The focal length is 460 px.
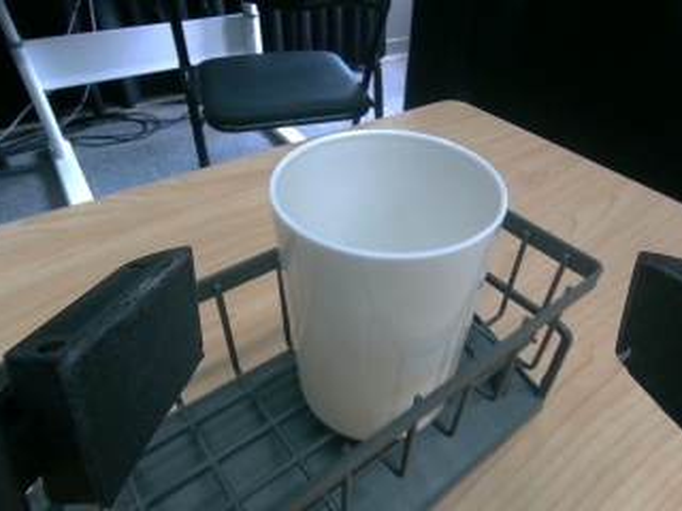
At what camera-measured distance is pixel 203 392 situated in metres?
0.257

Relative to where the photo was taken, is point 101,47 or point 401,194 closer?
point 401,194

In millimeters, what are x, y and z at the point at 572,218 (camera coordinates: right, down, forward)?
(196, -32, 380)

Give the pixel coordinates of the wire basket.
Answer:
(544, 320)

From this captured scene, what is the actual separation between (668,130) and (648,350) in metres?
1.237

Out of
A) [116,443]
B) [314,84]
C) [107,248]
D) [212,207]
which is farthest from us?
[314,84]

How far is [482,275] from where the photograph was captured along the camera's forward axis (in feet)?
0.454

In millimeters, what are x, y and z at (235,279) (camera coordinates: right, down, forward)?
(-42, 10, 186)

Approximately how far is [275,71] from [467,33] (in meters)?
0.549

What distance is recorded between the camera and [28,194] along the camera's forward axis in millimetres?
1514

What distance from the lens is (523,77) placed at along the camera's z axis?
1.350 metres

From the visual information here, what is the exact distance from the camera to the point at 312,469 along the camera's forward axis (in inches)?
7.14

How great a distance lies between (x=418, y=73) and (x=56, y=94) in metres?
1.379

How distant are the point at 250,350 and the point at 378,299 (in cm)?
17.3

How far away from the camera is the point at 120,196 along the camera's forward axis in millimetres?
405

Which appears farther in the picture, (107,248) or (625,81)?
(625,81)

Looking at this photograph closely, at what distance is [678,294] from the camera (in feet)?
0.244

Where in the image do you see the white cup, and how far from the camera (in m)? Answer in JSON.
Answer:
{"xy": [391, 277], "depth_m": 0.120}

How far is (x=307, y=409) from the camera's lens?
20.1cm
